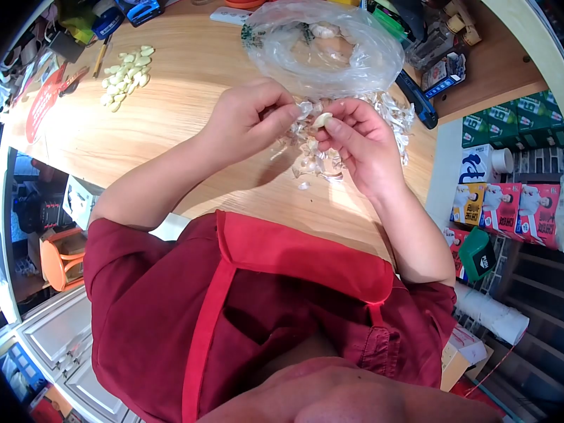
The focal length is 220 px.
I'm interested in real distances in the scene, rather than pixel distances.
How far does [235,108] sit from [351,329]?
0.703 ft

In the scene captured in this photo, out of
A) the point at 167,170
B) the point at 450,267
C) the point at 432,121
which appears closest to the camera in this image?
the point at 167,170

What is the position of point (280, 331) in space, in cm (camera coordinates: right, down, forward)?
(-0.2, 7.9, 12.7)

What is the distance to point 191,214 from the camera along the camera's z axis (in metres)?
0.295

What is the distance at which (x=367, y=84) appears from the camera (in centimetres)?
23.2

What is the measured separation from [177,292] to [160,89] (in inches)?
12.01

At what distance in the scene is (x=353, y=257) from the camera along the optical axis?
25.6cm

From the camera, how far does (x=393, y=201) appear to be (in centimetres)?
22.5

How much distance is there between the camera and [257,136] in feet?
0.638

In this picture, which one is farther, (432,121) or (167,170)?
(432,121)

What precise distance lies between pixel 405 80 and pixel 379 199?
0.232 metres

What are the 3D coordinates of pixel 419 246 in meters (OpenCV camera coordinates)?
(0.182, 0.046, 0.242)

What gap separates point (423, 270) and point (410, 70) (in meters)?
0.354

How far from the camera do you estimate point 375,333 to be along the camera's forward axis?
0.147 m

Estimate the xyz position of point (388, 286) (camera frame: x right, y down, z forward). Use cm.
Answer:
(12.5, 8.8, 22.2)

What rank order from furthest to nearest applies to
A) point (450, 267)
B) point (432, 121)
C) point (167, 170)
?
point (432, 121)
point (450, 267)
point (167, 170)

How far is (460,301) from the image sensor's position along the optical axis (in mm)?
841

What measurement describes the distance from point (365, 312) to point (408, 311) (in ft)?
0.216

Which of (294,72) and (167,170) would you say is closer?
(167,170)

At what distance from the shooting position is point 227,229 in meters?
0.227

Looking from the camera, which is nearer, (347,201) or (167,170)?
(167,170)

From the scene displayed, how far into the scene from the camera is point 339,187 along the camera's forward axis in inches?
11.74

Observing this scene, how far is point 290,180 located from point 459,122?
1552 millimetres
